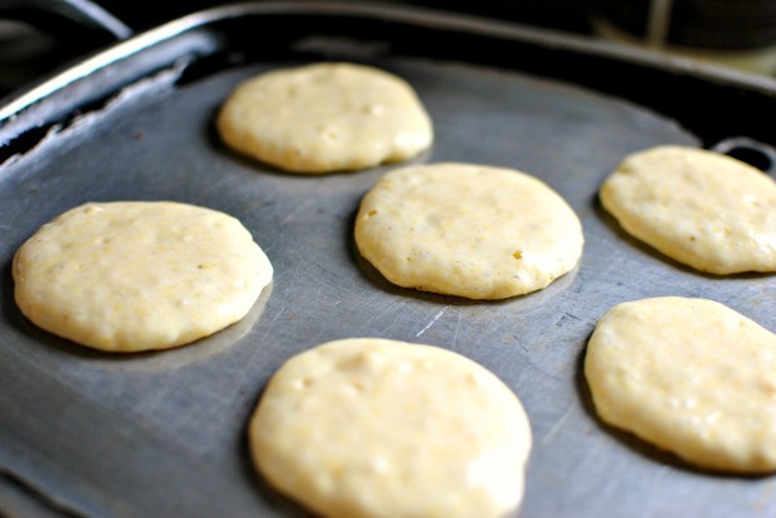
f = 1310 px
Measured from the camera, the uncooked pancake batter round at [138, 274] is 42 centimetres away.
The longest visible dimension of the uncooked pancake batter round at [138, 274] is 8 centimetres.
